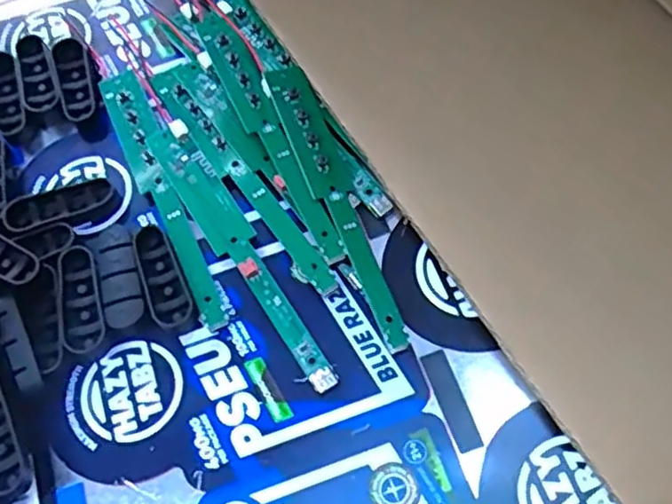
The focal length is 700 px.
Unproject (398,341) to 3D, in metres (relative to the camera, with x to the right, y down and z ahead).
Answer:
(0.025, 0.035, 0.275)

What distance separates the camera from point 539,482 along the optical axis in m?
0.25

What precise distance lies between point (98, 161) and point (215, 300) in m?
0.10

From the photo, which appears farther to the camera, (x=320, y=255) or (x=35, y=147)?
(x=35, y=147)

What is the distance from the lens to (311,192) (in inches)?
11.67

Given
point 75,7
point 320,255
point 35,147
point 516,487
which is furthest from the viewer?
point 75,7

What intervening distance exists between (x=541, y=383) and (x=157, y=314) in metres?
0.15

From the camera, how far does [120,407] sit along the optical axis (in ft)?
0.90

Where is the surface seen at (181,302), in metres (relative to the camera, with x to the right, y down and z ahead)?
(-0.063, 0.021, 0.285)

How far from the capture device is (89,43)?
0.35 meters

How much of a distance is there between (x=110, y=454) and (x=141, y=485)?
18 mm

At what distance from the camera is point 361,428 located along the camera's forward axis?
0.26 metres

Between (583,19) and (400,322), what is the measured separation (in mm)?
180

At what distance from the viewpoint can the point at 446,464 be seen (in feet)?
0.84

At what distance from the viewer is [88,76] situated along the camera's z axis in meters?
0.33

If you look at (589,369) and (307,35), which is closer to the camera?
(589,369)

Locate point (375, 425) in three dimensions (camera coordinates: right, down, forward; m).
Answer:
(0.015, 0.066, 0.264)

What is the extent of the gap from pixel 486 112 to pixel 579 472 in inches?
6.01

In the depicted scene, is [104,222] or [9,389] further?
[104,222]

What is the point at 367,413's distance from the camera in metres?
0.27

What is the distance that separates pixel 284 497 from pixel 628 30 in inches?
10.44

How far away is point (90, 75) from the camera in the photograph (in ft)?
1.10

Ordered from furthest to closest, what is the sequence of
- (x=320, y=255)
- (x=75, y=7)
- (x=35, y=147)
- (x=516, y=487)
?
1. (x=75, y=7)
2. (x=35, y=147)
3. (x=320, y=255)
4. (x=516, y=487)
